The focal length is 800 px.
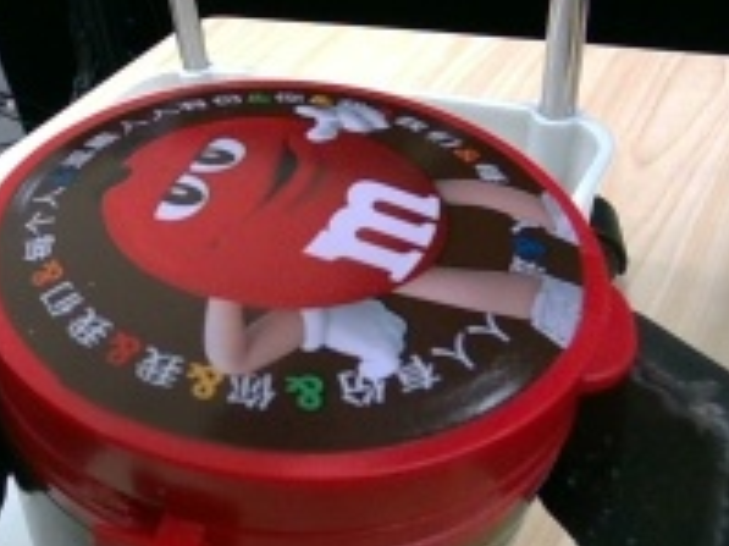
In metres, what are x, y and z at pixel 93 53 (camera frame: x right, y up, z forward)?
(-0.469, 0.383, 1.321)

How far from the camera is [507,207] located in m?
0.09

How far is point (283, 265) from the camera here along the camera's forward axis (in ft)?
0.25

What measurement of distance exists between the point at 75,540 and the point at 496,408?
0.04m

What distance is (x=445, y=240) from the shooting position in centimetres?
8.4

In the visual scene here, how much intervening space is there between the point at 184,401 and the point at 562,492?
0.166 feet

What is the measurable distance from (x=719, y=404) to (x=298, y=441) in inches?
1.55

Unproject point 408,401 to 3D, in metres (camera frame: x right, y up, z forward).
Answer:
(0.003, -0.011, 0.068)

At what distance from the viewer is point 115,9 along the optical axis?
129.2 cm

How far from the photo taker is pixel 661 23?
0.87 meters

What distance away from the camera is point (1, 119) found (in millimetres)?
1905

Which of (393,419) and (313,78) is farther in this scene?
(313,78)

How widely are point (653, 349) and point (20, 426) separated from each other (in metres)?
0.06

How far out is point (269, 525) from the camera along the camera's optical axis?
0.06 meters

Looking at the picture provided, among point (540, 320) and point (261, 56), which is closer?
point (540, 320)

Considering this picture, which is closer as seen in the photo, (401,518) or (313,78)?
(401,518)

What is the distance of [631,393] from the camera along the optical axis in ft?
0.28
